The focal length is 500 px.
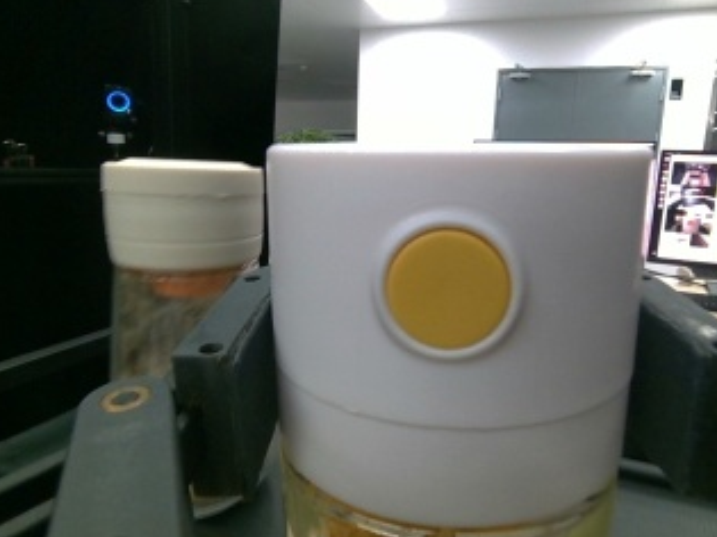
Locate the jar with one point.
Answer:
[458,344]

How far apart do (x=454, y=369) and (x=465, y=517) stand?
0.070 ft

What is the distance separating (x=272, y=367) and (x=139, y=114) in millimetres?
1596

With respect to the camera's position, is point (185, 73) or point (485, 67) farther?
point (485, 67)

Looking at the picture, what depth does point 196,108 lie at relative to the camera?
4.940 ft

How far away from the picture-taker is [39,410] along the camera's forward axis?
4.285ft

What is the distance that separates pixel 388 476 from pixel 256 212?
149 mm

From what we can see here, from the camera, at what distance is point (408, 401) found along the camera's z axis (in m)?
0.063

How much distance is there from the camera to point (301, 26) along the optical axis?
4118 mm

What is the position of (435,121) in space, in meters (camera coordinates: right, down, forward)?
(0.589, -1.108, 3.688)

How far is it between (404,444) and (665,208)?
5.630 feet

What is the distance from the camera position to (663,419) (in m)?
0.073

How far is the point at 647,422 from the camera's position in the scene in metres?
0.077

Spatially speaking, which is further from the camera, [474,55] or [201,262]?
[474,55]

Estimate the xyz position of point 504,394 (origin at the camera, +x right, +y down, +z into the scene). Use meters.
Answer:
(0.018, 0.016, 0.061)

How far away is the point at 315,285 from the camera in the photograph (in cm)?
6.6

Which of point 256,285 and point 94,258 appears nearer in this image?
point 256,285

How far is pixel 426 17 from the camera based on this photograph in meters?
3.650
